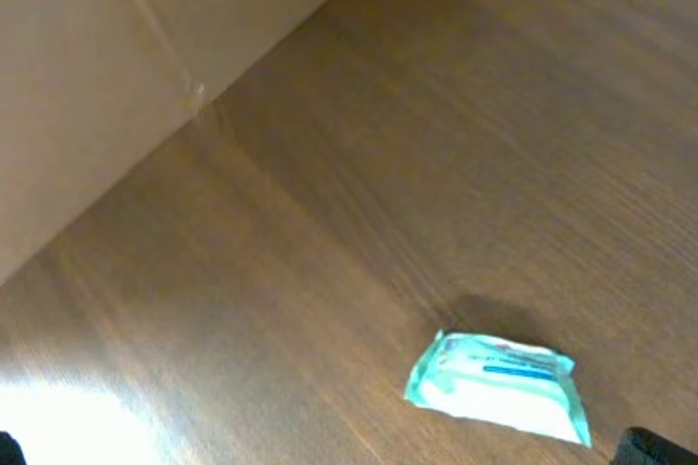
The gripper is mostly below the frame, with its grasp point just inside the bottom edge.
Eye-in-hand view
Operator: Give the horizontal offset in the image from the fingertips to the teal wipes packet. (in centimetres)
Robot: right: 10.2 cm
Operator: how far do the fingers have to go forward to get to the teal wipes packet
(in centimetres)
Robot: 24.6 cm
